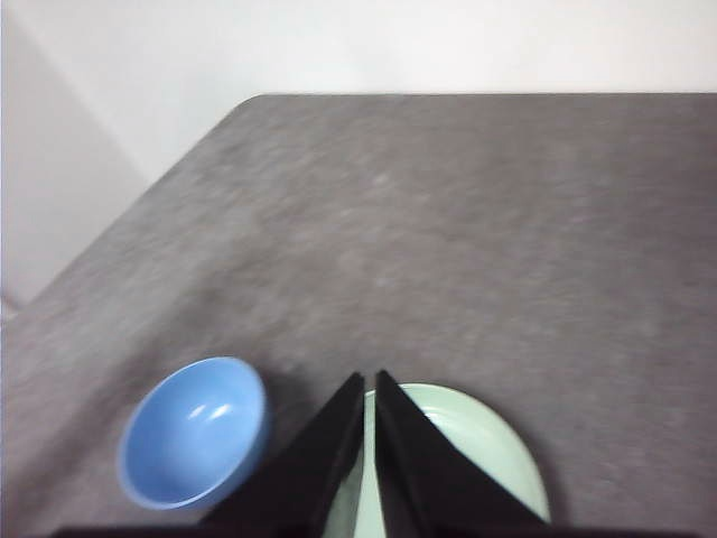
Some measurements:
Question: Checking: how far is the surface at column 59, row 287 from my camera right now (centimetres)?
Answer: ~74.6 centimetres.

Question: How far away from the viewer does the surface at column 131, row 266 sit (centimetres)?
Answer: ~72.6 centimetres.

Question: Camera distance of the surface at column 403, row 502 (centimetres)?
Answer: ~8.3 centimetres.

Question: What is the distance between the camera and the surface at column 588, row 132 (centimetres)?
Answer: ~60.7 centimetres.

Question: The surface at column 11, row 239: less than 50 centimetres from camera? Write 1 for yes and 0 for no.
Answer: 0

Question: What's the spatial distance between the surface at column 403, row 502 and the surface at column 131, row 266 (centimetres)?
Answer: ~73.0 centimetres.

